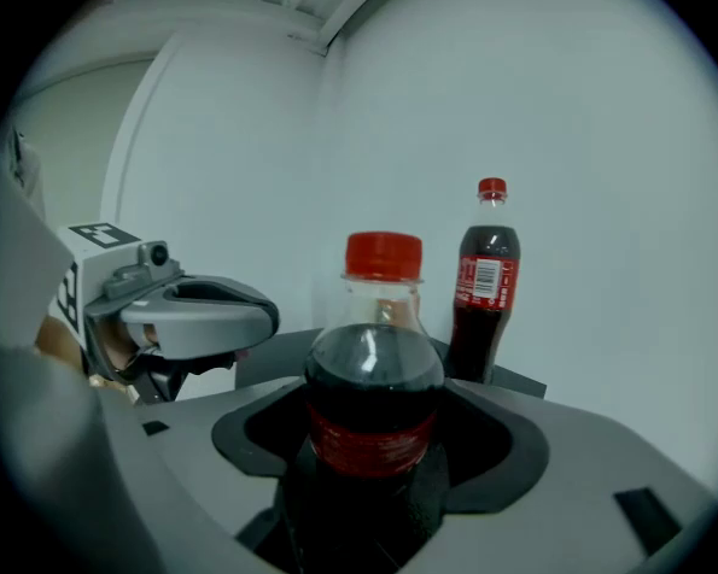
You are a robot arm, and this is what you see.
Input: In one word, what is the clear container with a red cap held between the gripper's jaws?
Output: Bottle
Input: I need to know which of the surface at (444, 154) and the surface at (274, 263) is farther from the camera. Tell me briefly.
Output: It would be the surface at (274, 263).
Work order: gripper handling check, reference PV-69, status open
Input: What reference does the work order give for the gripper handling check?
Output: The work order gives the reference PV-69.
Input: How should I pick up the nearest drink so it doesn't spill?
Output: Keep it upright and grip gently
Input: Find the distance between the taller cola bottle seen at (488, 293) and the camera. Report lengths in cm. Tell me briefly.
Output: 14.1 centimetres, roughly.
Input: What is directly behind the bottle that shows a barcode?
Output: A plain pale wall
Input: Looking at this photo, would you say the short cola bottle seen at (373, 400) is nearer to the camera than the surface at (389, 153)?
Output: yep
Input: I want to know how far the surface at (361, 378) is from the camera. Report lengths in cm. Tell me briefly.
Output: 5.5 centimetres or so.
